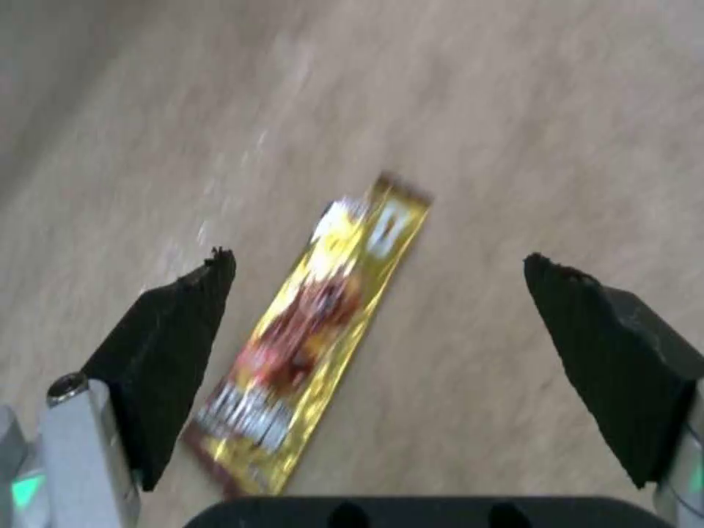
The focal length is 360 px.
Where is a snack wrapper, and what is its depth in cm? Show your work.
Position in the image: (253, 427)
Endpoints: (266, 310), (350, 358)
Apparent size = sqrt((350 - 266)^2 + (358 - 310)^2) = 97 px
Physical size: about 7.1 cm
Depth = focal length * physical size / apparent size = 360 * 7.1 / 97 = 26.4 cm
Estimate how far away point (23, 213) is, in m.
0.306
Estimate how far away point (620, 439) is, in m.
0.084
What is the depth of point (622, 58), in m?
0.347
